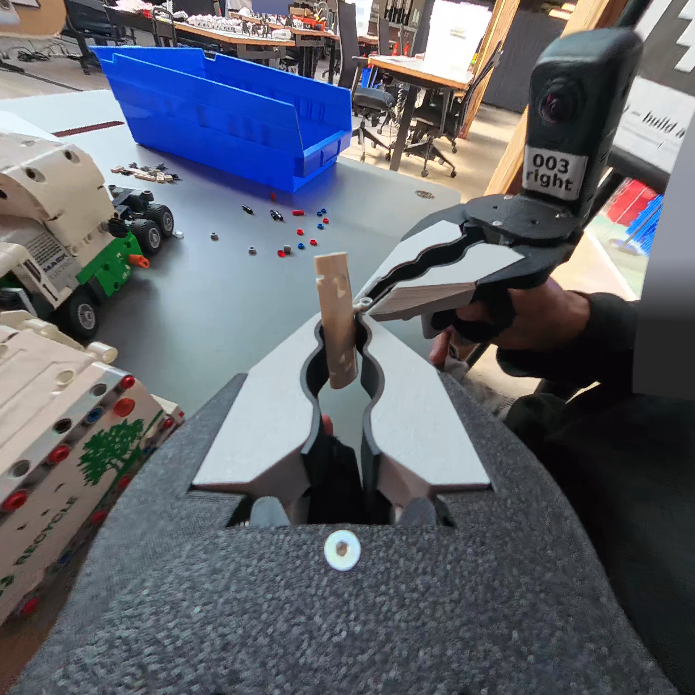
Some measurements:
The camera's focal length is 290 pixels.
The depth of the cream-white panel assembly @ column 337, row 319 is 4.6 in.
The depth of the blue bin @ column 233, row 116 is 14.5 in.
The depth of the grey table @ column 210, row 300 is 9.9 in.
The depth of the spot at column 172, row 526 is 2.2 in.
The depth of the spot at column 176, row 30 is 92.7 in.
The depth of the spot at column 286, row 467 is 2.7 in.
